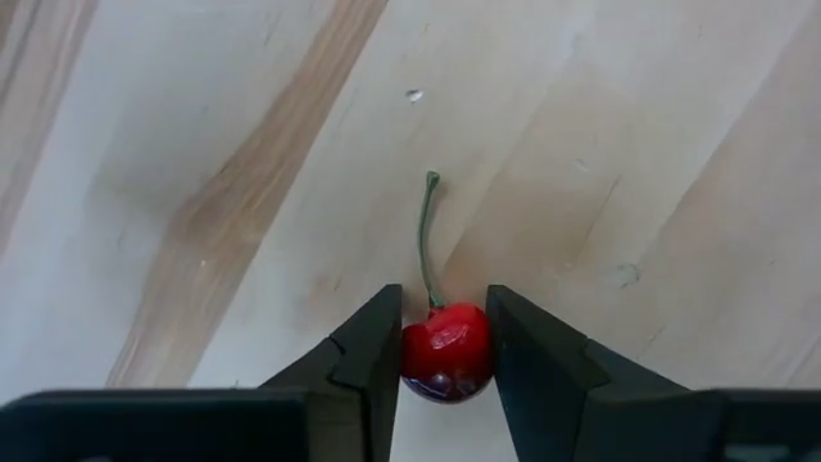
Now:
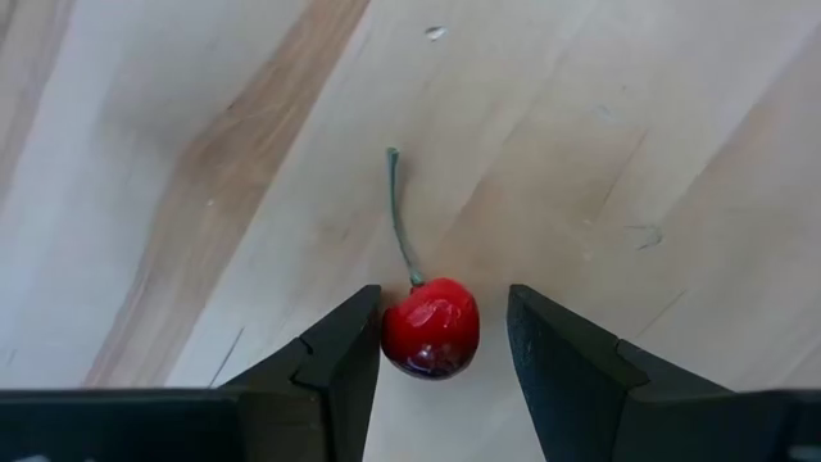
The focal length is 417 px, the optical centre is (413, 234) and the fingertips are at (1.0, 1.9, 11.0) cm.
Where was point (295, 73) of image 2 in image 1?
[284, 137]
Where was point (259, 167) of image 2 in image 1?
[250, 227]
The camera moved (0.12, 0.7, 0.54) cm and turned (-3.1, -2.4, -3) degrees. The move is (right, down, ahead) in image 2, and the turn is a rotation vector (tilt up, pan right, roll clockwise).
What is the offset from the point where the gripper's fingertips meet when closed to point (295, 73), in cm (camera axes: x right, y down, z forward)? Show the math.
In image 1: (284, 137)
Lens distortion: small
Without the rotation = (284, 137) rotated by (3.1, 2.4, 3) degrees = (307, 108)
Disparity in y = 108 - 73 = 35 px
Pixels from centre = 108 - 234 = -126 px
Depth = (focal length × move down - pixels from centre × move ahead) / disparity = (417 × 0.7 - (-126) × 0.54) / 35 = (291.9 - (-68.04)) / 35 = 359.94 / 35 = 10.3 cm
Right of the camera = (x - centre x) × depth / focal length = (295 - 413) × 10.3 / 417 = -2.9 cm
Down from the camera = (y - centre y) × depth / focal length = (73 - 234) × 10.3 / 417 = -4.0 cm
Offset = (right, down, depth) - fingertips = (-2.9, -4.0, 10.3) - (1.0, 1.9, 11.0) = (-3.9, -5.9, -0.7) cm
Would the fingertips close on that exact spot? no
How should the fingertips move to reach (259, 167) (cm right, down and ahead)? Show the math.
In image 1: (250, 227)
Lens distortion: small
Without the rotation = (250, 227) rotated by (3.1, 2.4, 3) degrees = (271, 197)
Disparity in y = 197 - 167 = 30 px
Pixels from centre = 197 - 234 = -37 px
Depth = (focal length × move down - pixels from centre × move ahead) / disparity = (417 × 0.7 - (-37) × 0.54) / 30 = (291.9 - (-19.98)) / 30 = 311.88 / 30 = 10.4 cm
Right of the camera = (x - centre x) × depth / focal length = (259 - 413) × 10.4 / 417 = -3.8 cm
Down from the camera = (y - centre y) × depth / focal length = (167 - 234) × 10.4 / 417 = -1.7 cm
Offset = (right, down, depth) - fingertips = (-3.8, -1.7, 10.4) - (1.0, 1.9, 11.0) = (-4.8, -3.6, -0.6) cm
Would the fingertips close on that exact spot? no
